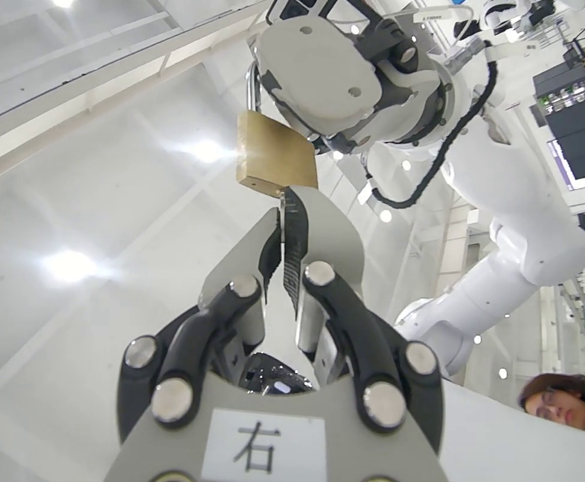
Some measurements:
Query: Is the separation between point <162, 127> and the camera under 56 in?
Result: No
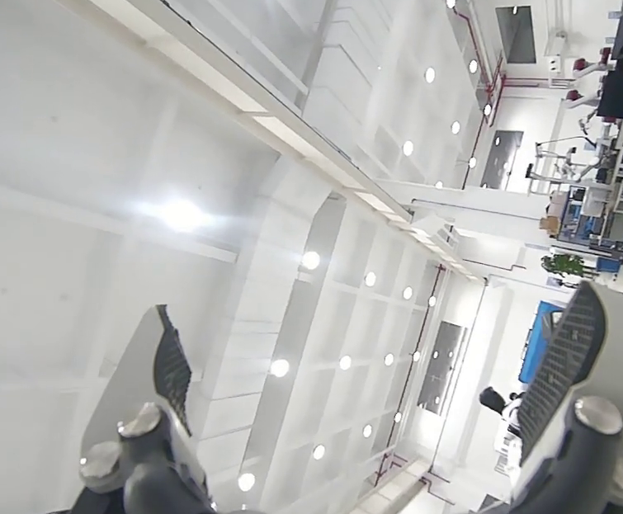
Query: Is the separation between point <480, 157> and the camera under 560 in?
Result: Yes
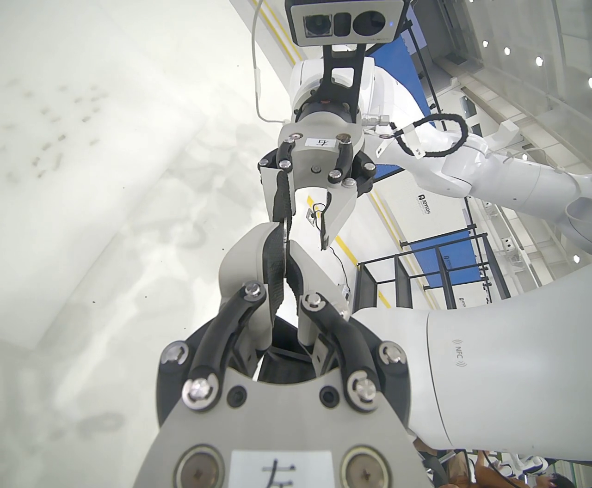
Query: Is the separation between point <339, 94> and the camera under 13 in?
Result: Yes
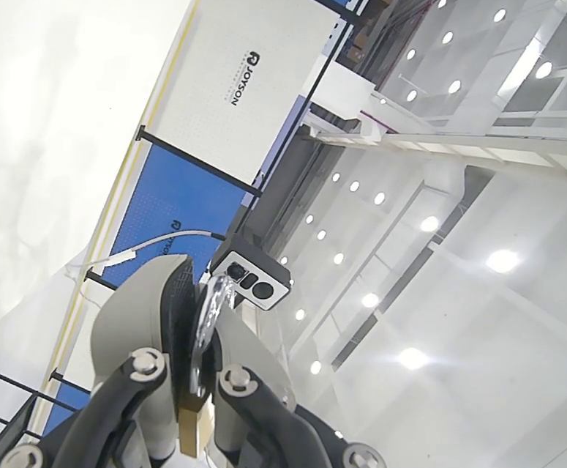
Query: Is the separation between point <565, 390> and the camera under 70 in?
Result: No
